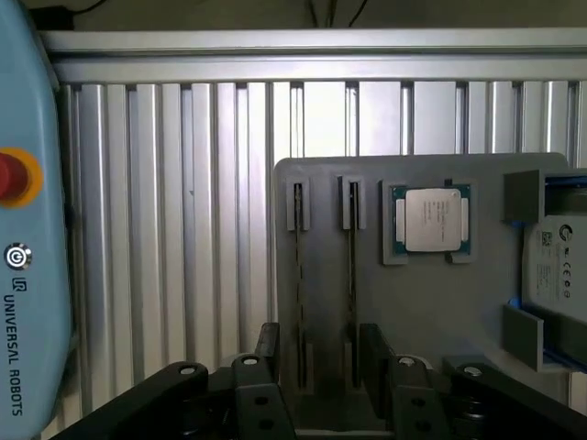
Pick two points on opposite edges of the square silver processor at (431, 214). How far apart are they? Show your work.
Real size ~ 4.2 cm
Opposite edges: (431, 189), (431, 251)
Size in pixels = 251 - 189 = 62 px
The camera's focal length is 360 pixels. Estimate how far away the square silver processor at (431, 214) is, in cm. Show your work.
Depth = focal length * real size / size in pixels = 360 * 4.2 / 62 = 24.4 cm
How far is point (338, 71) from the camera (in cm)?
25.7
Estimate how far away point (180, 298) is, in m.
0.27
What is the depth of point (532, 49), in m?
0.25
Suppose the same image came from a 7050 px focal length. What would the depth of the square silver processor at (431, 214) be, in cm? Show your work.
Depth = focal length * real size / size in pixels = 7050 * 4.2 / 62 = 477.6 cm
